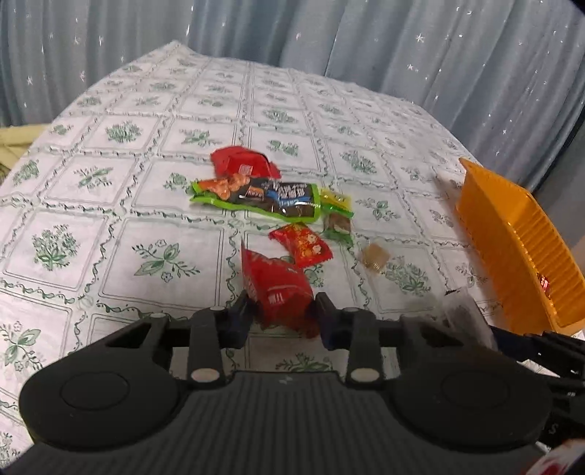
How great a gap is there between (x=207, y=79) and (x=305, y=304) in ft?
1.527

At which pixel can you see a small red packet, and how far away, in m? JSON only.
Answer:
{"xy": [302, 243], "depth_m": 0.204}

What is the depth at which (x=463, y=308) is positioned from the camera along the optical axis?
0.159 meters

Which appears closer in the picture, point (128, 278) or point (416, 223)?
point (128, 278)

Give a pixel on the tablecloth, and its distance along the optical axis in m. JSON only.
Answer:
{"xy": [110, 219], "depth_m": 0.191}

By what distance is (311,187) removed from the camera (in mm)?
246

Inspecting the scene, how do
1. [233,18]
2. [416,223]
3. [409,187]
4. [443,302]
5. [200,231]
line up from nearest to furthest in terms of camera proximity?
[443,302] < [200,231] < [416,223] < [409,187] < [233,18]

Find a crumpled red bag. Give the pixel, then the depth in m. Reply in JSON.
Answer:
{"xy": [243, 164], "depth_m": 0.252}

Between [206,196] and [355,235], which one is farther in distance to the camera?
[355,235]

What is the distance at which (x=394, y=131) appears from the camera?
461mm

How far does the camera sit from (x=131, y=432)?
0.037 m

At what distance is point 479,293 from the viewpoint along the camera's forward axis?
0.232 metres

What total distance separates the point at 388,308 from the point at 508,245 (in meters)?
0.163

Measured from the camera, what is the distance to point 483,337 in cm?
14.4

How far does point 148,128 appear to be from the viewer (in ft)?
0.943

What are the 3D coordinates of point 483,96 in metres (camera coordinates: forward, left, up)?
(0.707, -0.724, 0.490)

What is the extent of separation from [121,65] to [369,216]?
78.2 centimetres

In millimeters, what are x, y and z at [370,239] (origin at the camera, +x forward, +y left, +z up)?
(247, -80, -8)

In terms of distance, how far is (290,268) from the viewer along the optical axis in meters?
0.139

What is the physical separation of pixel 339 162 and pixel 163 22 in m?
0.633

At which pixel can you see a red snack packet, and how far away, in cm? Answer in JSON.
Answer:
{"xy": [278, 287], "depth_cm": 12.9}

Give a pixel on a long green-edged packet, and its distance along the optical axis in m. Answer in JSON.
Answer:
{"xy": [256, 197], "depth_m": 0.226}

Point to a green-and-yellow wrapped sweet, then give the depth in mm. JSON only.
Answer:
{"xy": [336, 217], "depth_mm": 237}
